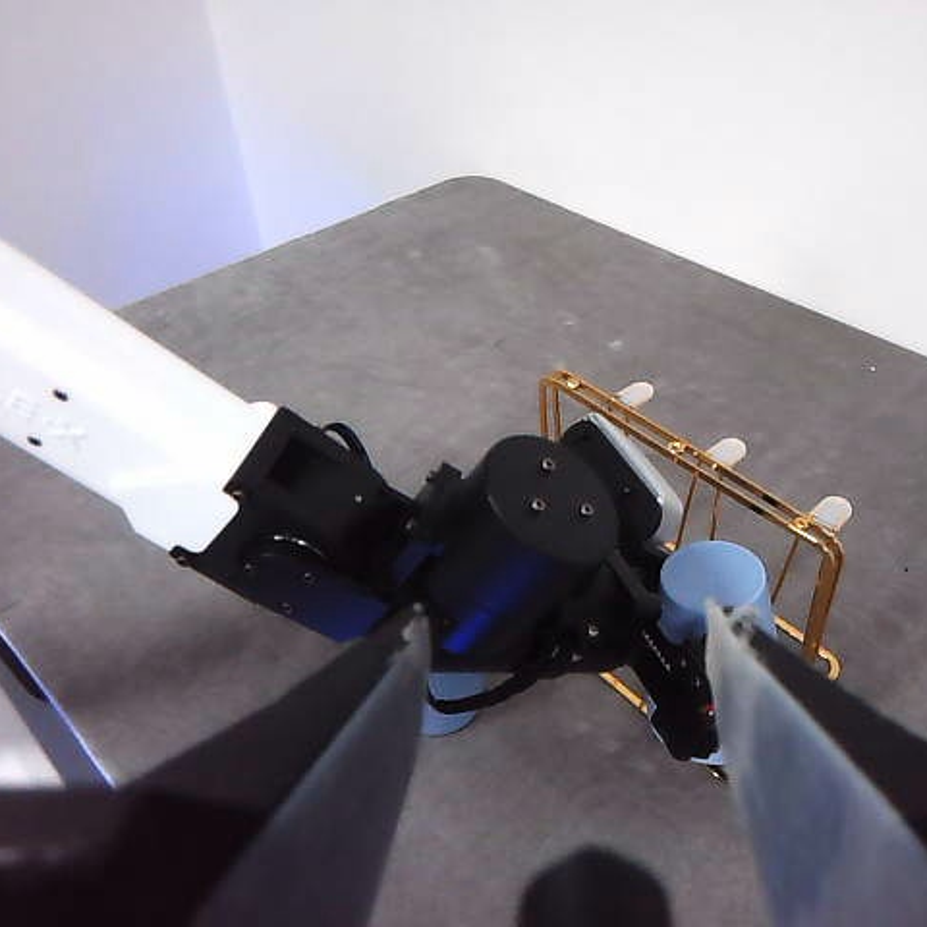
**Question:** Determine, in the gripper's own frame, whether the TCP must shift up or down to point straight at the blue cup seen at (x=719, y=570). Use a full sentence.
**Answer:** For pointing at the blue cup seen at (x=719, y=570), the required vertical shift in the gripper frame is down.

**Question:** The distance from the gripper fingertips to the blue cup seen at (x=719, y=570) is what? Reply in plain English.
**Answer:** Straight-line range from the fingertips to the blue cup seen at (x=719, y=570): 9.9 inches.

